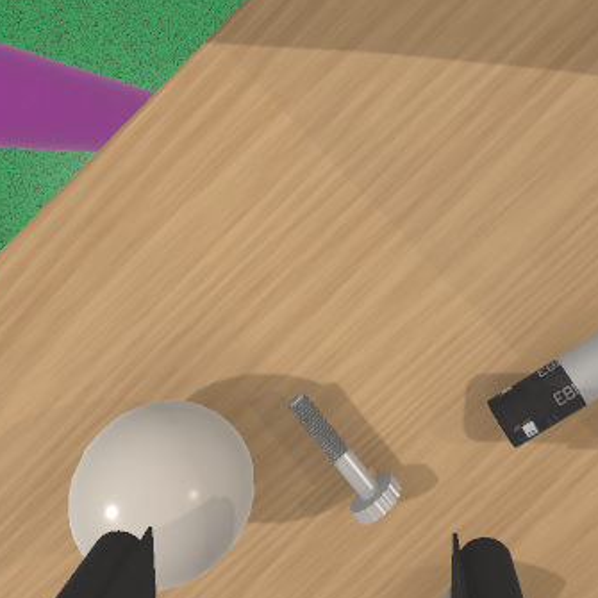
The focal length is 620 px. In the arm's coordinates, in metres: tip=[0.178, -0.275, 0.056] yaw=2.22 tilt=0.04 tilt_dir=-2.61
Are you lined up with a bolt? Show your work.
Bolt: at (368, 490)
Spot straight below the gripper: (336, 415)
Gap right in the picture ~ 0.013 m
Gap up in the picture ~ -0.021 m
Picture right, in the arm's axes = (cos(yaw), sin(yaw)) = (cos(2.22), sin(2.22)) = (-0.605, 0.797)
Picture up, in the arm's axes = (-sin(yaw), cos(yaw)) = (-0.797, -0.605)
Move = gap right * picture right + gap up * picture up = 0.013 * (-0.605, 0.797) + (-0.021) * (-0.797, -0.605) = (0.009, 0.023) m
Goal = tip + move = (0.178, -0.275) + (0.009, 0.023) = (0.187, -0.252) m
Distance to move = sqrt(0.009**2 + 0.023**2) = 0.025 m
Lined up (within 0.02 m)? 0.025 >= 0.02, so no
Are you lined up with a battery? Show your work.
Battery: at (582, 375)
Spot straight below the gripper: (336, 415)
Gap right in the picture ~ 0.084 m
Gap up in the picture ~ 0.023 m
Picture right, in the arm's axes = (cos(yaw), sin(yaw)) = (cos(2.22), sin(2.22)) = (-0.605, 0.797)
Picture up, in the arm's axes = (-sin(yaw), cos(yaw)) = (-0.797, -0.605)
Move = gap right * picture right + gap up * picture up = 0.084 * (-0.605, 0.797) + 0.023 * (-0.797, -0.605) = (-0.069, 0.053) m
Goal = tip + move = (0.178, -0.275) + (-0.069, 0.053) = (0.109, -0.222) m
Distance to move = sqrt((-0.069)**2 + 0.053**2) = 0.087 m
Lined up (within 0.02 m)? 0.087 >= 0.02, so no
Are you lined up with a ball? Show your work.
Ball: at (165, 486)
Spot straight below the gripper: (336, 415)
Gap right in the picture ~ -0.045 m
Gap up in the picture ~ 0.000 m
Picture right, in the arm's axes = (cos(yaw), sin(yaw)) = (cos(2.22), sin(2.22)) = (-0.605, 0.797)
Picture up, in the arm's axes = (-sin(yaw), cos(yaw)) = (-0.797, -0.605)
Move = gap right * picture right + gap up * picture up = -0.045 * (-0.605, 0.797) + 0.000 * (-0.797, -0.605) = (0.027, -0.036) m
Goal = tip + move = (0.178, -0.275) + (0.027, -0.036) = (0.205, -0.311) m
Distance to move = sqrt(0.027**2 + (-0.036)**2) = 0.045 m
Lined up (within 0.02 m)? 0.045 >= 0.02, so no
